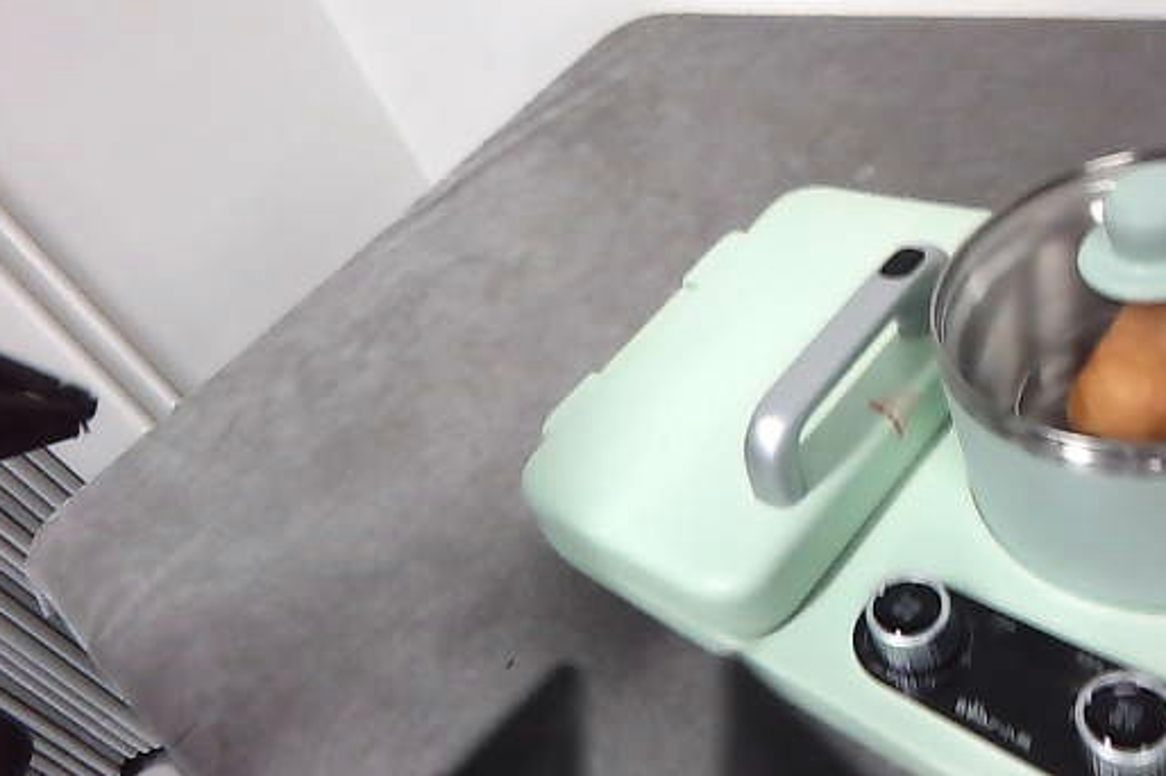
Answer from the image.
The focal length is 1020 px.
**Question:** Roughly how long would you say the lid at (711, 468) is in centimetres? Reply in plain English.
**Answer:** 26.2 centimeters or so.

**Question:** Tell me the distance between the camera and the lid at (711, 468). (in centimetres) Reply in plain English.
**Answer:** Around 47.4 centimeters.

